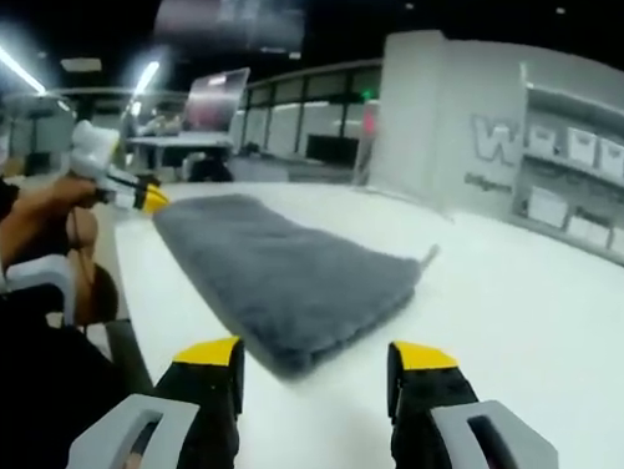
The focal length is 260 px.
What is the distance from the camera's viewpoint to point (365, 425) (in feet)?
0.381

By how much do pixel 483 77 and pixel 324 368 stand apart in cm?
310.1

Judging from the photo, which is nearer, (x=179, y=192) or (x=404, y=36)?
(x=179, y=192)

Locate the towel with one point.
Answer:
[279,273]

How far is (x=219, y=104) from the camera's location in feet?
2.518

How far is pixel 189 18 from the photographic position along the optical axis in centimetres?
63.4

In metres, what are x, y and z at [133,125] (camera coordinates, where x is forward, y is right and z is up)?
(4.070, -3.541, 2.124)

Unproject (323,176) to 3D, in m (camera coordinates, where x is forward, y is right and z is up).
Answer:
(2.665, 0.116, 0.590)

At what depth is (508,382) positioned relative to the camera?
0.138 metres

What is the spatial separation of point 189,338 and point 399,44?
335.1 centimetres

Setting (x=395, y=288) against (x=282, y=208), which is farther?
(x=282, y=208)

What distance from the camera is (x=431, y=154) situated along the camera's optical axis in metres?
2.487

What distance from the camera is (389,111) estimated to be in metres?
2.647

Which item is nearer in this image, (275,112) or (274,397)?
(274,397)

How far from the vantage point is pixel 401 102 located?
2533 mm

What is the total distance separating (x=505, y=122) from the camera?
1974mm

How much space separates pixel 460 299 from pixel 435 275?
67 millimetres

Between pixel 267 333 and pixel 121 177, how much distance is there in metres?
0.369
